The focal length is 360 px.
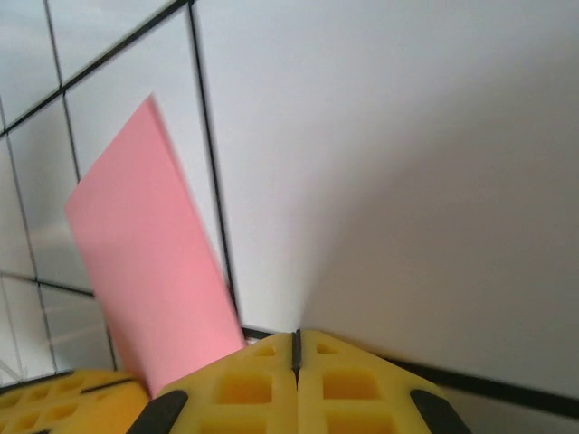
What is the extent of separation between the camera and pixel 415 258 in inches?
2.85

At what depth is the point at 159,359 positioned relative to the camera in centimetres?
14.7

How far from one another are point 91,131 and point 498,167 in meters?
0.154

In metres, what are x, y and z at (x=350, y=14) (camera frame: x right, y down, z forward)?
(0.013, -0.042, 0.072)

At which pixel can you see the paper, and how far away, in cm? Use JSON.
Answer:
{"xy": [149, 262], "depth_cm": 13.9}

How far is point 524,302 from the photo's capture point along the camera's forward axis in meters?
0.061

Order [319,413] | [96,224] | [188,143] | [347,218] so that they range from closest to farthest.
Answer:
[319,413] < [347,218] < [188,143] < [96,224]

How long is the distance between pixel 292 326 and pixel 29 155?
0.201m

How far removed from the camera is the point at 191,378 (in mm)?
69

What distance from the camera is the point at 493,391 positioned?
67 millimetres

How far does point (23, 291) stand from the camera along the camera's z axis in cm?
26.5

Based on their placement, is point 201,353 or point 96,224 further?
point 96,224

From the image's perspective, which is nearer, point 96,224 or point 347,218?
point 347,218

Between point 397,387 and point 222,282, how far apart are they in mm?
65

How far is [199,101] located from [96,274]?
0.114m

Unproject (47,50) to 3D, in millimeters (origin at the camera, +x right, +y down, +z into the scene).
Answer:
(-114, -81, 167)

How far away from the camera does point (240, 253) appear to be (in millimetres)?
105

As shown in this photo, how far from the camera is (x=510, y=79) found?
5.7cm
